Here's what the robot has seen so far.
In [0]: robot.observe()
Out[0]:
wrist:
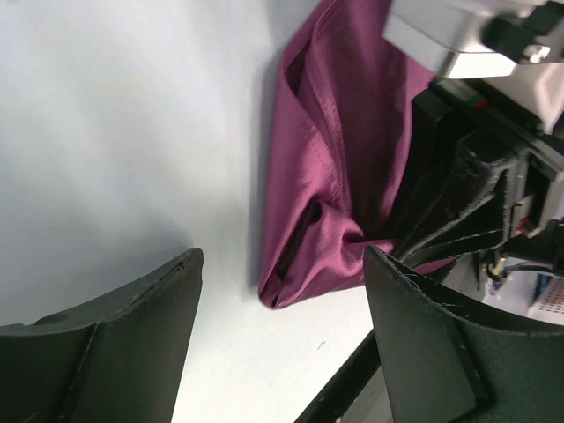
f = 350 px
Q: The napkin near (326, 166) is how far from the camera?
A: 17.8 centimeters
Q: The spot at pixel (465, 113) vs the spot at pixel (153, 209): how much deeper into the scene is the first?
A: 2.1 centimeters
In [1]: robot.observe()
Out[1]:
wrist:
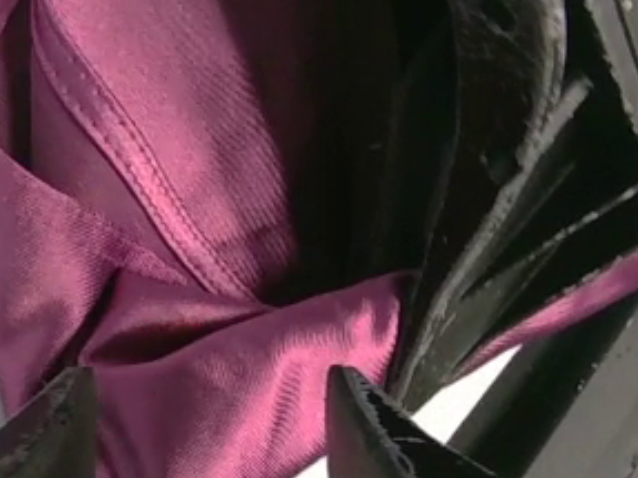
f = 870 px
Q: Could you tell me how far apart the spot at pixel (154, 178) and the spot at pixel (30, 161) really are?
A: 2.6 centimeters
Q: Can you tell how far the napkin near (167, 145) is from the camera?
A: 17.9 centimeters
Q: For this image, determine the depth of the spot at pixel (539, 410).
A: 33.0 centimeters
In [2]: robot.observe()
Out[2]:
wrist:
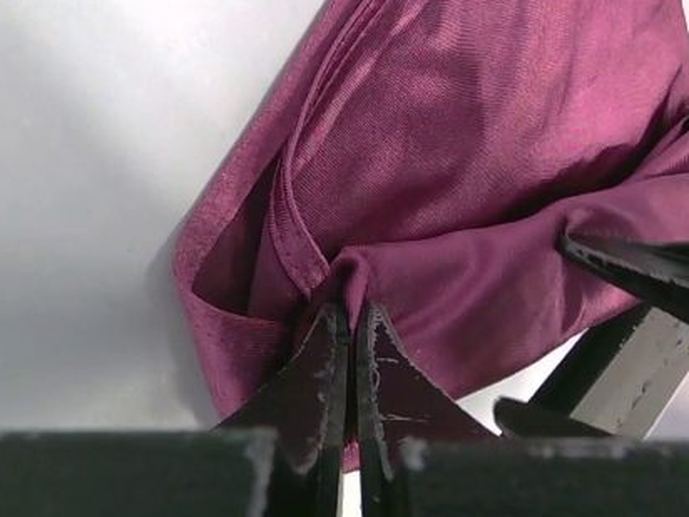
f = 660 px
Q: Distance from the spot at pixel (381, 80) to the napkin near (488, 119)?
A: 4.3 centimeters
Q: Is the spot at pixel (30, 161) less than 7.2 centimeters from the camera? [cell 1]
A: no
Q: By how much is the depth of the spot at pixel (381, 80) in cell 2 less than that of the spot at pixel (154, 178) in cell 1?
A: 2.8 centimeters
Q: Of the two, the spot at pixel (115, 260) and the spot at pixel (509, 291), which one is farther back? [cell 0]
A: the spot at pixel (509, 291)
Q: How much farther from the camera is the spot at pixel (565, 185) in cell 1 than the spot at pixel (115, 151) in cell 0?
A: 7.1 centimeters
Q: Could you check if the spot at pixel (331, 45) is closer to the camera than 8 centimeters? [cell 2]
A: no
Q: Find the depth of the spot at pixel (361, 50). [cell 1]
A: 20.5 centimeters
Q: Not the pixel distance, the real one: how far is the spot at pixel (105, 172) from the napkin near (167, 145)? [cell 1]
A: 2.0 centimeters
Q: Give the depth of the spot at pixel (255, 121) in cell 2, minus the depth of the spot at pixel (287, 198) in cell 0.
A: -4.6 centimeters
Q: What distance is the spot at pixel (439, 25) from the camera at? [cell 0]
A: 11.5 centimeters
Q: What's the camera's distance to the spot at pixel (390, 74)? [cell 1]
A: 19.5 centimeters
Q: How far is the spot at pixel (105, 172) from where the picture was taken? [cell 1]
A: 16.3 centimeters
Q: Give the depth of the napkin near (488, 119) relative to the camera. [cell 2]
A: 17.5 centimeters
